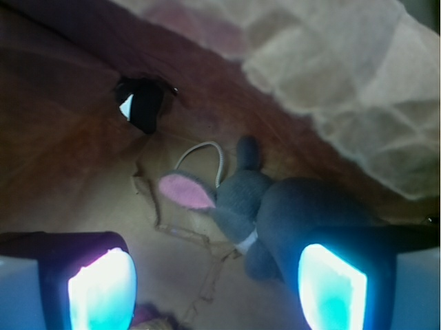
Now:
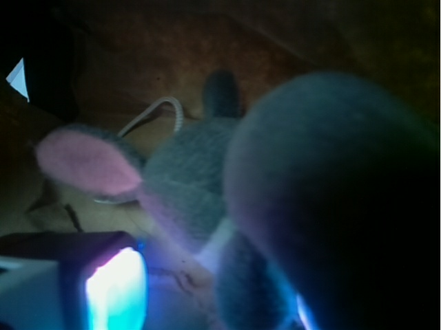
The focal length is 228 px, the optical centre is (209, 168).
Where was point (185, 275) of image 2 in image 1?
[206, 237]
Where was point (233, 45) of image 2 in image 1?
[256, 120]
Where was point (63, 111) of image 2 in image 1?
[147, 129]
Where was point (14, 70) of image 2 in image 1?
[124, 102]
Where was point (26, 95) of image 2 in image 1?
[127, 116]
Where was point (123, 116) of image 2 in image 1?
[183, 141]
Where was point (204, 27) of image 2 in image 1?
[242, 108]
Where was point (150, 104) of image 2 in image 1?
[201, 139]
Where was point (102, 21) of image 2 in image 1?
[185, 91]
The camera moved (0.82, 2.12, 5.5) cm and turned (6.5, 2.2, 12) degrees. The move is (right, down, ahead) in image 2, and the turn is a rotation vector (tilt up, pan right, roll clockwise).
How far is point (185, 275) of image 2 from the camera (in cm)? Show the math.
Same point in image 1: (206, 237)
Lens distortion: small
With the camera's turn undone = (206, 237) rotated by (-6.5, -2.2, -12) degrees = (215, 266)
Disparity in x = 215 − 185 = 30 px
Pixels from centre = 215 − 209 = 6 px
Depth = (focal length × move right − pixels from centre × move ahead) / disparity = (228 × 0.82 − 6 × 5.5) / 30 = (186.96 − 33) / 30 = 153.96 / 30 = 5.1 cm
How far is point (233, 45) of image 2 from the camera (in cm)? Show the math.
Same point in image 1: (256, 120)
Lens distortion: small
With the camera's turn undone = (256, 120) rotated by (-6.5, -2.2, -12) degrees = (238, 139)
Disparity in y = 139 − 45 = 94 px
Pixels from centre = 139 − 168 = -29 px
Depth = (focal length × move down − pixels from centre × move ahead) / disparity = (228 × 2.12 − (-29) × 5.5) / 94 = (483.36 − (-159.5)) / 94 = 642.86 / 94 = 6.8 cm
